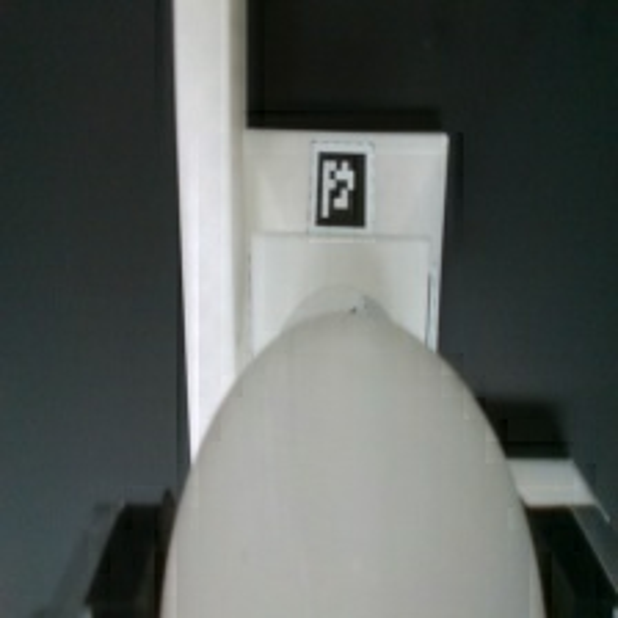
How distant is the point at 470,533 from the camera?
0.060m

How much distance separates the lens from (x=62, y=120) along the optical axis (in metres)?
0.198

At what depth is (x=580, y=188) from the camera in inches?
7.37

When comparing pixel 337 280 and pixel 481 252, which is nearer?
pixel 337 280

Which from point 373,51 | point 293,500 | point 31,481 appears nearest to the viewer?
point 293,500

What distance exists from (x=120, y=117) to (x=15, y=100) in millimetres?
49

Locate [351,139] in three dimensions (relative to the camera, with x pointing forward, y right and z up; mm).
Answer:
(182, 16, 39)

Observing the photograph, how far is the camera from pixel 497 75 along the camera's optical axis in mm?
183

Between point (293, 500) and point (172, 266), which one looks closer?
point (293, 500)

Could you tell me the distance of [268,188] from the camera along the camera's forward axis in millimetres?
186

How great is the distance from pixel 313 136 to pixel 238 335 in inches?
2.22

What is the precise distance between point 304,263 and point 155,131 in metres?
0.097

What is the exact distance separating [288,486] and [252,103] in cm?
14.7

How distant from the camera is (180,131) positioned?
0.548ft

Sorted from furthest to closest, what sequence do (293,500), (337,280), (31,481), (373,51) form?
1. (31,481)
2. (373,51)
3. (337,280)
4. (293,500)

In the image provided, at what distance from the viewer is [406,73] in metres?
0.185

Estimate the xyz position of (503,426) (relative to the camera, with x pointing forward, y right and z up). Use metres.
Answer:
(0.205, 0.089, -0.032)

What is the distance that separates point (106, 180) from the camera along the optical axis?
20.0 cm

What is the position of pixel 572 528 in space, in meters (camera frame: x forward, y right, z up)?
(0.077, 0.045, -0.022)

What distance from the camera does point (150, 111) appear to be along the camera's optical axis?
0.194 metres

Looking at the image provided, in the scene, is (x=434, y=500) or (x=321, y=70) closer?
(x=434, y=500)

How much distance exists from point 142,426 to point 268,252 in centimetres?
11.5

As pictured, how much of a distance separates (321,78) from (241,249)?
5.4 centimetres
